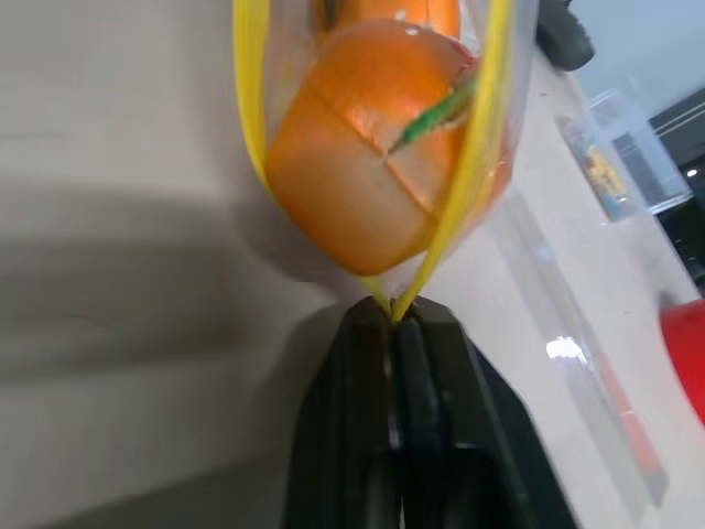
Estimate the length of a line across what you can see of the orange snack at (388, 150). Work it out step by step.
True size ~ 3.1 cm
Edges: (289, 109), (452, 177)
Size in pixels = sqrt((452 - 289)**2 + (177 - 109)**2) = 177 px
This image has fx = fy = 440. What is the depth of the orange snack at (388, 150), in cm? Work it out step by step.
Distance = focal length * true size / size in pixels = 440 * 3.1 / 177 = 7.7 cm
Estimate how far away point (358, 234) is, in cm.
7.5
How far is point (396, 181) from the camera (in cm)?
6.9
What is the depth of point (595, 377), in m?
0.18
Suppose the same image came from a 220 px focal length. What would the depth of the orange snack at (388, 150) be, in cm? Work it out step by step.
Distance = focal length * true size / size in pixels = 220 * 3.1 / 177 = 3.9 cm
